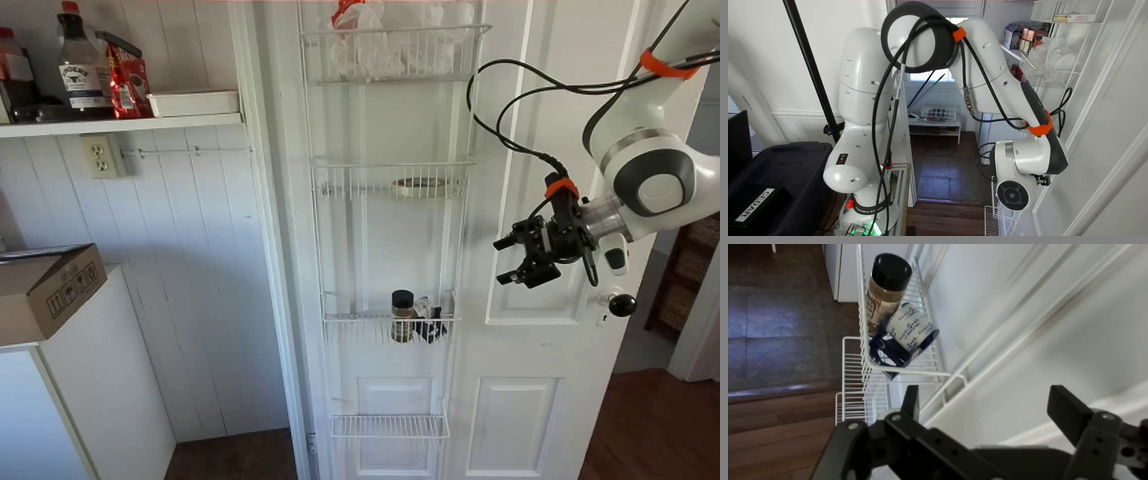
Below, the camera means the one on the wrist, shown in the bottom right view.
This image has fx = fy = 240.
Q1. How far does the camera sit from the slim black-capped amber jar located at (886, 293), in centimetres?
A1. I'd estimate 28.4 centimetres.

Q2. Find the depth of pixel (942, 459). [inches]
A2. Roughly 3.2 inches from the viewpoint.

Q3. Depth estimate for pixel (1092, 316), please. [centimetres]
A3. Close to 17.6 centimetres.

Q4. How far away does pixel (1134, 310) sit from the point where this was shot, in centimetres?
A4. 15.2 centimetres, roughly.

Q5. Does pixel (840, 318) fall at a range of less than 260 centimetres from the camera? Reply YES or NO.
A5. YES

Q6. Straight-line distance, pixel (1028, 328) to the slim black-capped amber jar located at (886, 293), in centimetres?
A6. approx 16.5 centimetres

